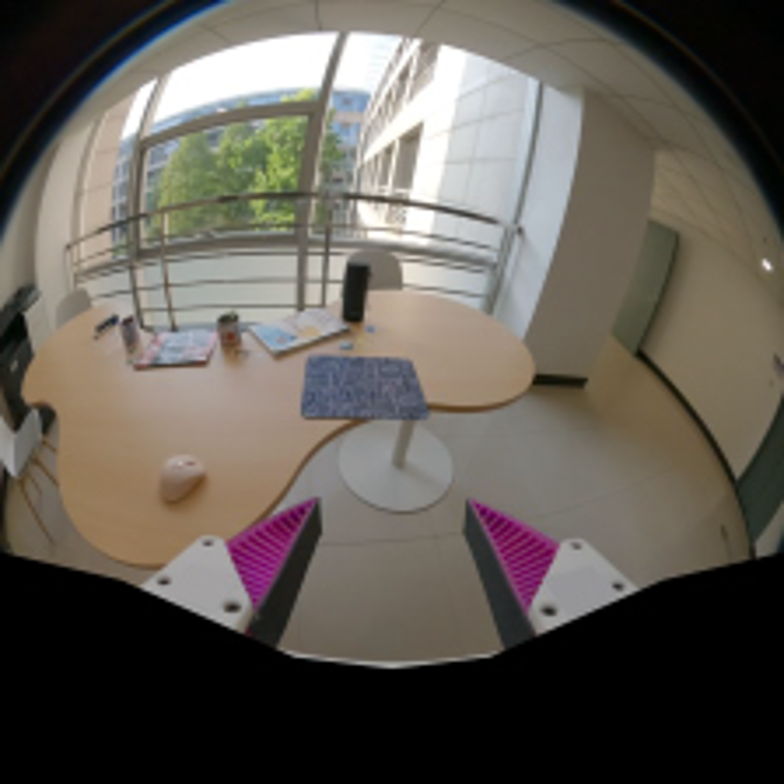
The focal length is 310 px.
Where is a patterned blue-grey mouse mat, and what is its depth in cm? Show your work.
Location: (362, 383)
Opposite edges: (306, 386), (421, 386)
Size in pixels = 421 − 306 = 115 px
Real size ≈ 30.0 cm
Distance from the camera = focal length × real size / size in pixels = 310 × 30.0 / 115 = 80.9 cm
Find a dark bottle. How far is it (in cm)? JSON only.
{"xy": [355, 292], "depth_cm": 98.9}
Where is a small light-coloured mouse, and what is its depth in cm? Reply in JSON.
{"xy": [183, 477], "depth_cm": 44.6}
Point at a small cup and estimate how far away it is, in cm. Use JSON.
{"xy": [229, 334], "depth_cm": 80.5}
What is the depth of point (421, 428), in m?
1.73
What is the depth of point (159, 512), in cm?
40.1
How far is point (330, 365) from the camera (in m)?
0.83
